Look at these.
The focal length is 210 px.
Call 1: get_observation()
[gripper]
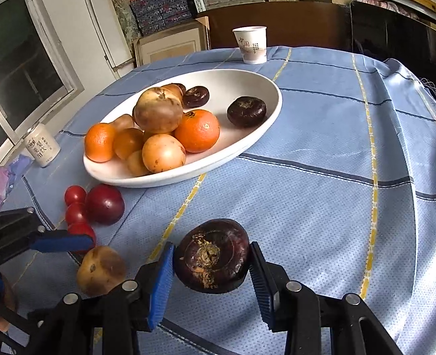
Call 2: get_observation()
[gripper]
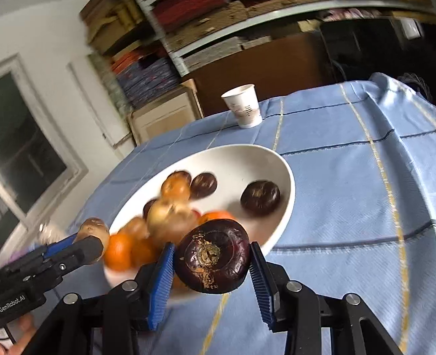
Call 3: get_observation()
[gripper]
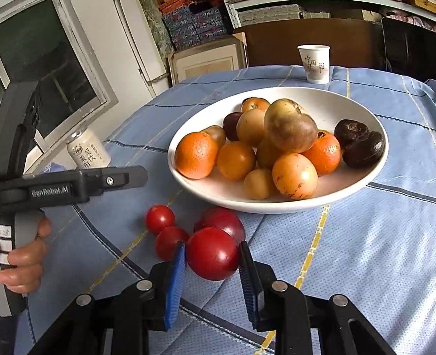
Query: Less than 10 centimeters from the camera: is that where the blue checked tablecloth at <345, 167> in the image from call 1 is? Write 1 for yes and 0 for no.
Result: 0
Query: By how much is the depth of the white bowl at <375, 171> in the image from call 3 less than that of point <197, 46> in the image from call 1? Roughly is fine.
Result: 103 centimeters.
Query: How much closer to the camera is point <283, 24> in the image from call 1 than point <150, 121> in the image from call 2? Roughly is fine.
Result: 58 centimeters.
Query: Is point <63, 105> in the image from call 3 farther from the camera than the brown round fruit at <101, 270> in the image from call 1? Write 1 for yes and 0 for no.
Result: 1
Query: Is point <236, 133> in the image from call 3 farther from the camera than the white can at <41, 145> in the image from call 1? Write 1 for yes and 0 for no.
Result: 0
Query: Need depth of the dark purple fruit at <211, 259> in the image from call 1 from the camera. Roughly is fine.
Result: 10 centimeters.
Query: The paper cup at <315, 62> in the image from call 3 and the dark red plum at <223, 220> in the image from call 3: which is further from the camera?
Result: The paper cup.
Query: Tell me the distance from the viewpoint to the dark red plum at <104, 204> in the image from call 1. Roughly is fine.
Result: 17 centimeters.
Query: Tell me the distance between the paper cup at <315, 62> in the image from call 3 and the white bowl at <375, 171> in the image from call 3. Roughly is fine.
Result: 34 centimeters.
